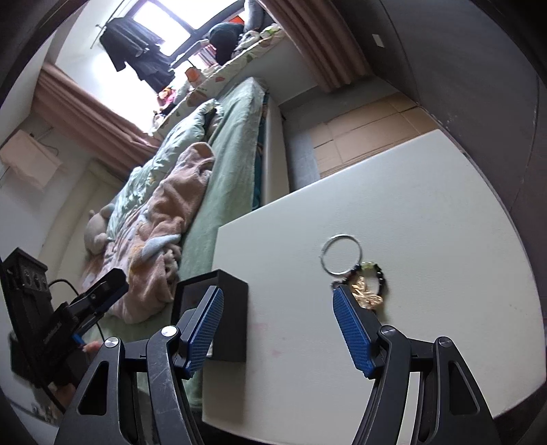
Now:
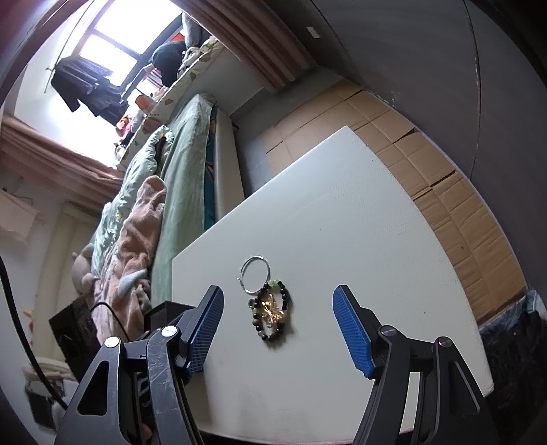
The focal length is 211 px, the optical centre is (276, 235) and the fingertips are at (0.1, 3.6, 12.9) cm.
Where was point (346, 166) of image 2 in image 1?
[442, 165]
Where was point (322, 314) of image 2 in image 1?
[421, 303]
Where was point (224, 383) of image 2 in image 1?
[275, 379]
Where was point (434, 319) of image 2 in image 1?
[520, 313]
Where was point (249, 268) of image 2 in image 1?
[333, 246]
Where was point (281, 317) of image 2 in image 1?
[377, 303]
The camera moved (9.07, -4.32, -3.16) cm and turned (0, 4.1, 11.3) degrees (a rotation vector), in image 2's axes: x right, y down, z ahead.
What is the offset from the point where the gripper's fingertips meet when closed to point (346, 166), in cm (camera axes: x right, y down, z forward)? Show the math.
In image 1: (442, 165)
Lens distortion: too large to triangulate
Estimated depth ~ 24.2 cm
Right of the camera ~ 8.6 cm
Down from the camera ~ -8.5 cm
Offset = (right, down, depth) - fingertips = (8.6, -8.5, 24.2) - (0.1, 3.6, 12.9) = (8.5, -12.1, 11.3) cm
Would the fingertips close on that exact spot? no
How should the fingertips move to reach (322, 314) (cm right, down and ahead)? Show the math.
In image 1: (421, 303)
Lens distortion: too large to triangulate
Estimated depth ~ 20.1 cm
Right of the camera ~ 4.6 cm
Down from the camera ~ 8.0 cm
Offset = (right, down, depth) - fingertips = (4.6, 8.0, 20.1) - (0.1, 3.6, 12.9) = (4.5, 4.4, 7.2) cm
Would the fingertips close on that exact spot? no
